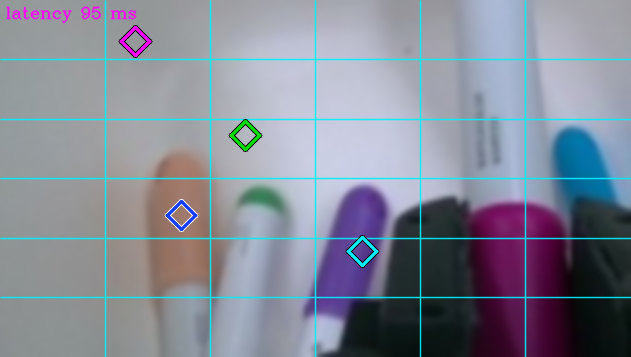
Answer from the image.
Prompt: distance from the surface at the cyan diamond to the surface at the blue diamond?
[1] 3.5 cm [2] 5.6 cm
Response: 2

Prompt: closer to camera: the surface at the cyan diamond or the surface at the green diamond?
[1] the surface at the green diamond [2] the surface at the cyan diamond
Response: 2

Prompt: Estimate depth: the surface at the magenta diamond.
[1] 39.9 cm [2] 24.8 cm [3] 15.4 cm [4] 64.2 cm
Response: 2

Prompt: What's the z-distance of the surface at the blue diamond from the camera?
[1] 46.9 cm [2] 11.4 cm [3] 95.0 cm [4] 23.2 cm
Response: 4

